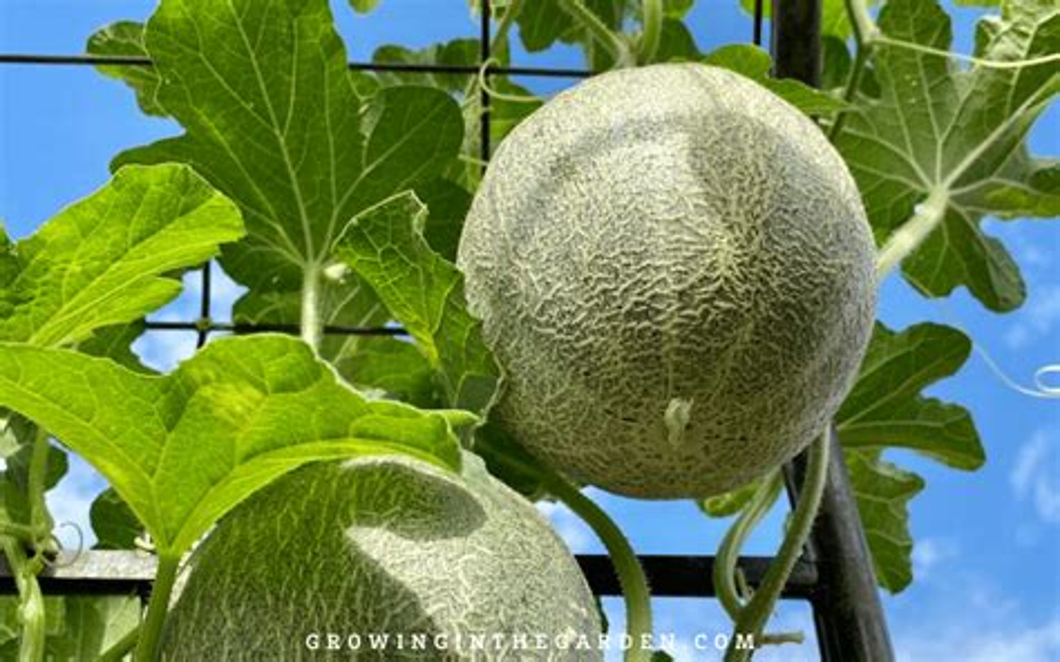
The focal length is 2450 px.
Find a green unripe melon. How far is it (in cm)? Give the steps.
Pixel: (669, 280)
Edge pixels: (651, 70), (692, 495)
Size in pixels = sqrt((692 - 651)^2 + (495 - 70)^2) = 427 px
Actual size ≈ 14.2 cm
Depth = focal length * actual size / size in pixels = 2450 * 14.2 / 427 = 81.5 cm
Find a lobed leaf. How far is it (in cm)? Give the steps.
Pixel: (423, 298)
Edge pixels: (370, 211), (488, 408)
Size in pixels = sqrt((488 - 370)^2 + (408 - 211)^2) = 230 px
Actual size ≈ 7.8 cm
Depth = focal length * actual size / size in pixels = 2450 * 7.8 / 230 = 83.1 cm
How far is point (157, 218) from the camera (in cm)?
81.5
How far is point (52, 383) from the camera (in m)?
0.721
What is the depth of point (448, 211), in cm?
94.1
